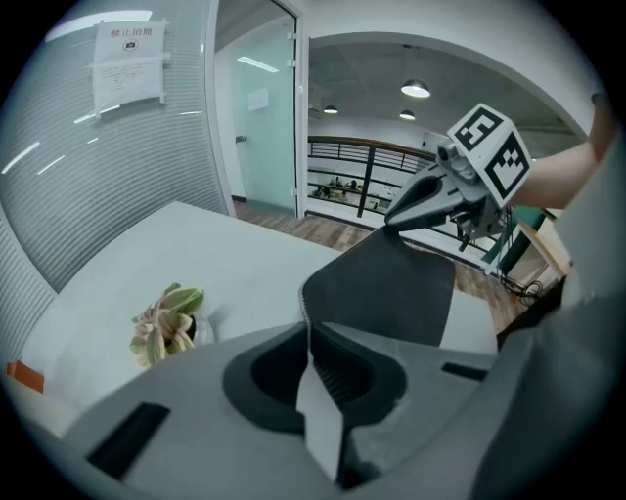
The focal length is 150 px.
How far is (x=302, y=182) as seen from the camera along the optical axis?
5.277 feet

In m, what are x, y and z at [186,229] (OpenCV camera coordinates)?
(-0.318, -0.054, 0.310)

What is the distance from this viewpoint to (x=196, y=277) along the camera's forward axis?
200 mm

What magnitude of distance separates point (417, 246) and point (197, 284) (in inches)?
74.08

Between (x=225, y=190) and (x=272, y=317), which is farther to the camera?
(x=225, y=190)

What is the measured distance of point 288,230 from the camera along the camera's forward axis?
164.5 centimetres

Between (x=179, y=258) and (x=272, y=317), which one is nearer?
(x=272, y=317)

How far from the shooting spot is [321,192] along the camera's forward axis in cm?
216.0

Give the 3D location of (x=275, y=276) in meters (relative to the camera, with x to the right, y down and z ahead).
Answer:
(-0.052, 0.039, 0.211)

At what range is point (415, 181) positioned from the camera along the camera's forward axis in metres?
0.18

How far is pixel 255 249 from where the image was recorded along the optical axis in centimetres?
25.6

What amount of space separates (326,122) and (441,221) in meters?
6.85

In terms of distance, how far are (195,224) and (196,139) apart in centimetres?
65.8

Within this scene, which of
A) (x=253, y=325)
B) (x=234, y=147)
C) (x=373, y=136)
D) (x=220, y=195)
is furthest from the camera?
(x=373, y=136)

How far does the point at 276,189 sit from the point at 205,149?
116.2cm

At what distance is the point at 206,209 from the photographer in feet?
2.61

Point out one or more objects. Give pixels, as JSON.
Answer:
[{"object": "dark mat", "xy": [391, 294]}]

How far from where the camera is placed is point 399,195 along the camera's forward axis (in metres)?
0.19
